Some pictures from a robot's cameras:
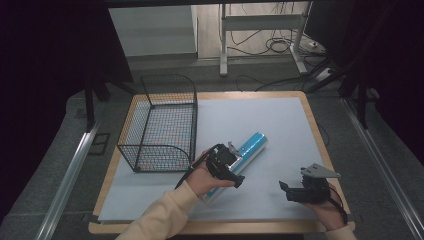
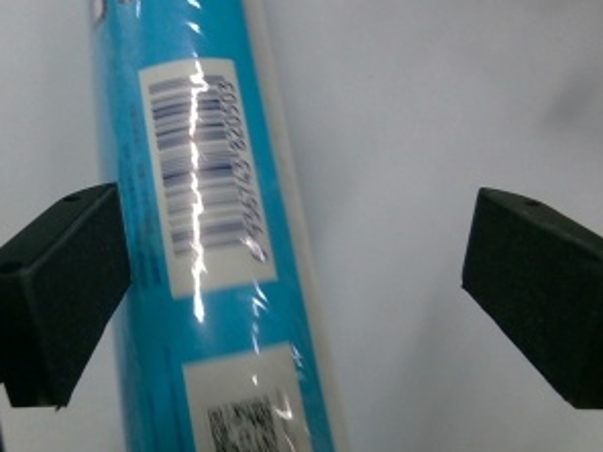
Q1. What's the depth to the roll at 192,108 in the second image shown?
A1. 10.8 cm

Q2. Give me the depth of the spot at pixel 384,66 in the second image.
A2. 18.4 cm

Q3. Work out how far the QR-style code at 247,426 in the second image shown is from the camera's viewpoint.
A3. 9.7 cm

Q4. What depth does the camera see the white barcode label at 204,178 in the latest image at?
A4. 10.5 cm

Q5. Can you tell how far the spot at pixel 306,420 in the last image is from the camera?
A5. 10.2 cm

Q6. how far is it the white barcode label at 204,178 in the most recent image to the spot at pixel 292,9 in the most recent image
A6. 11.5 cm

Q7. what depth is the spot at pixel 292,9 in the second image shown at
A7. 18.5 cm

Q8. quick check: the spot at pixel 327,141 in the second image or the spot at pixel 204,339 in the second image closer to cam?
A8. the spot at pixel 204,339 in the second image

